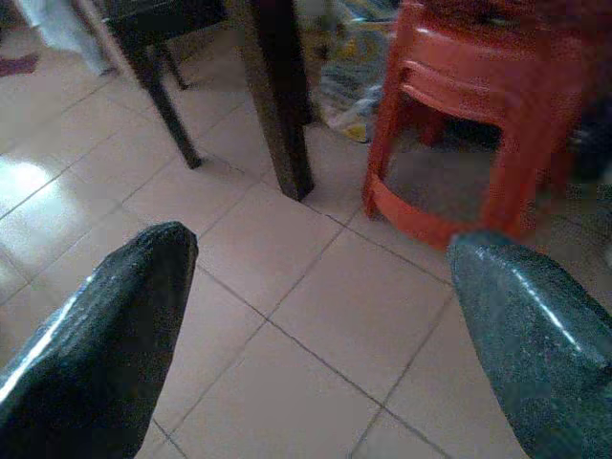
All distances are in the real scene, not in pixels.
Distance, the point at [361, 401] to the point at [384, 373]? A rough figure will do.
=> roughly 6 cm
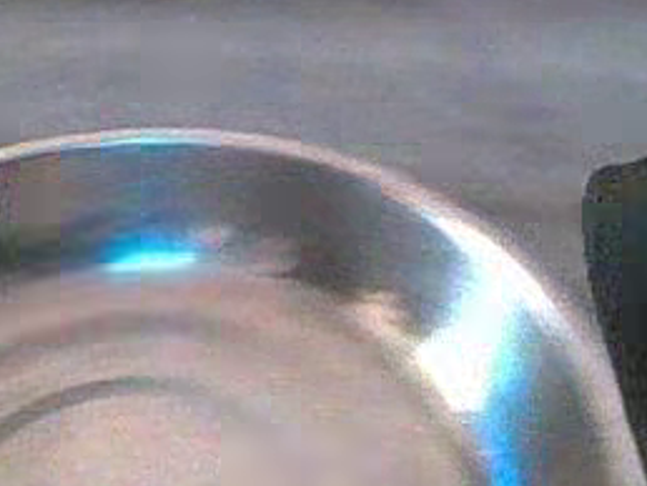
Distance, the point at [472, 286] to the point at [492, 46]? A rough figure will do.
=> roughly 9 cm
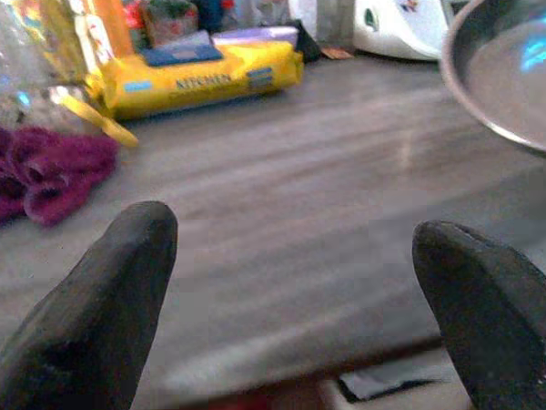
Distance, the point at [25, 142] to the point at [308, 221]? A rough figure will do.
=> roughly 21 cm
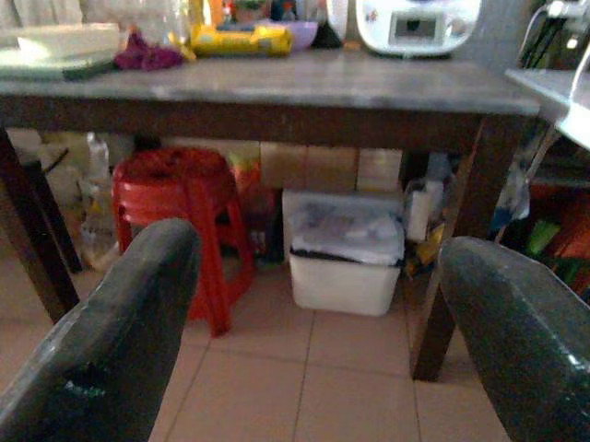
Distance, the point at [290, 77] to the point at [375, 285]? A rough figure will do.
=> roughly 61 cm
